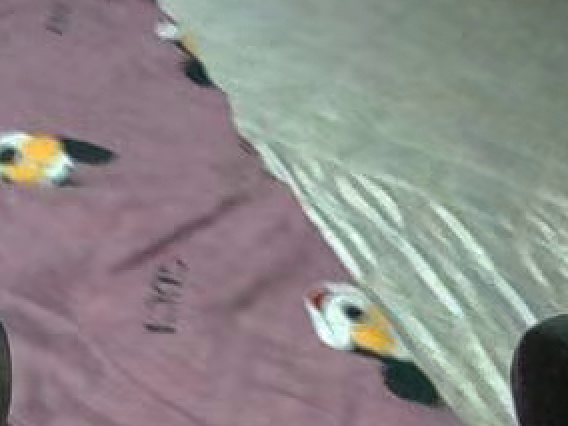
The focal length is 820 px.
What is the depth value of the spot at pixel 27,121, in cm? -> 77.3 centimeters.
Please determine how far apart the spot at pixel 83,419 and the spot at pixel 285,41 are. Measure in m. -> 0.763 meters.
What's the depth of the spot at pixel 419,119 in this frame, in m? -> 1.038 meters.
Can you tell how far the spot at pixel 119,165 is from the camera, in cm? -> 74.8 centimeters.
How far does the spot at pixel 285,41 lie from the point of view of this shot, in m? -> 1.149 meters.
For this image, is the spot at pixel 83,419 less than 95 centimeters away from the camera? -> Yes.
